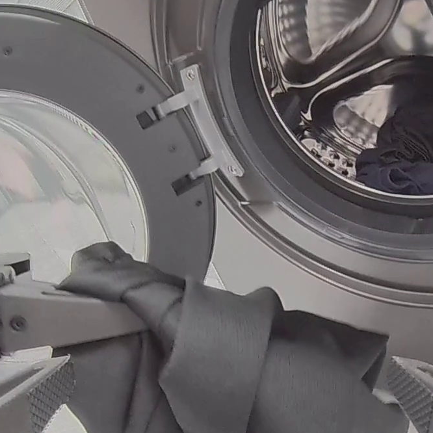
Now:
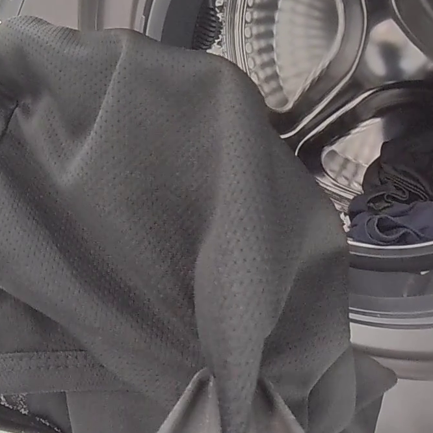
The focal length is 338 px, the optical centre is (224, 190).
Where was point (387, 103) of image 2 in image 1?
[402, 72]
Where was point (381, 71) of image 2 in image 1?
[405, 46]
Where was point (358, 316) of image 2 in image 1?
[366, 246]
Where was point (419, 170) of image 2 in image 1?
[425, 136]
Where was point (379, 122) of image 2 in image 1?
[391, 88]
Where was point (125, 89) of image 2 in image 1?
moved
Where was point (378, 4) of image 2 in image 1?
out of view
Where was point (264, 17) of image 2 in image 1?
out of view
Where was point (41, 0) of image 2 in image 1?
out of view
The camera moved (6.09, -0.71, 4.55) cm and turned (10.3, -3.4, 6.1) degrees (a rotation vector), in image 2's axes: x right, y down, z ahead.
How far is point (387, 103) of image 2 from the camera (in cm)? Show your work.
Match in image 1: (402, 72)
Lens distortion: too large to triangulate
Depth by eye ≈ 42.7 cm
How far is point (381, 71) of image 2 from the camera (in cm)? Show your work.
Match in image 1: (405, 46)
Lens distortion: too large to triangulate
Depth by eye ≈ 41.1 cm
